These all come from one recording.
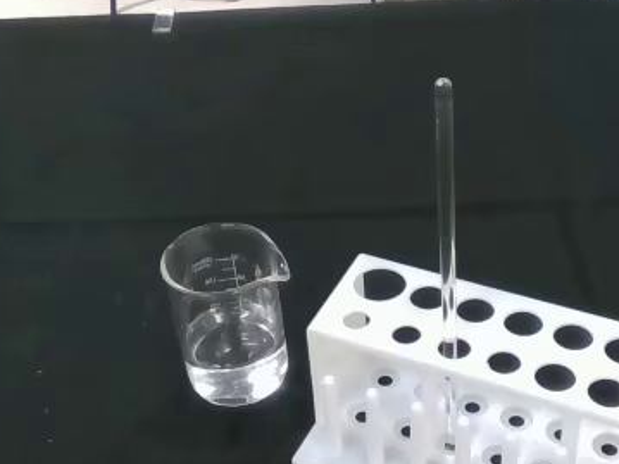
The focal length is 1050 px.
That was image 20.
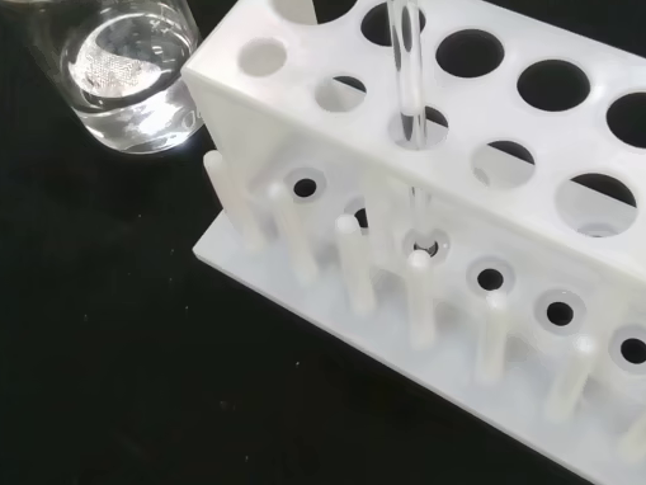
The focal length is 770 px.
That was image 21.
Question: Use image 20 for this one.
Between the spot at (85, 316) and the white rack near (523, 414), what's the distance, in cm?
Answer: 32.8

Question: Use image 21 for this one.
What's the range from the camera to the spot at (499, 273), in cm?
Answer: 29.9

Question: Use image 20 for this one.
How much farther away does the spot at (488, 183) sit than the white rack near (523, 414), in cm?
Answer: 26.6

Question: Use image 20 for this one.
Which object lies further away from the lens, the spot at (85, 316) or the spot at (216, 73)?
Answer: spot at (216, 73)

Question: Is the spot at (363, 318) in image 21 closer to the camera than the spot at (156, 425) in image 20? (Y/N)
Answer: Y.

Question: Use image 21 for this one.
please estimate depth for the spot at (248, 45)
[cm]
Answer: 25.8

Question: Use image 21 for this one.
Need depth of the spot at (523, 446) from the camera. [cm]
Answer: 27.2

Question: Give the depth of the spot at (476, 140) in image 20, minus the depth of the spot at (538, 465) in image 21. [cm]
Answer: 59.6

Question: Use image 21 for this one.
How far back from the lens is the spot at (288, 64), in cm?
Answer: 25.2

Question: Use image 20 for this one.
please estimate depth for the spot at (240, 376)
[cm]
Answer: 64.9

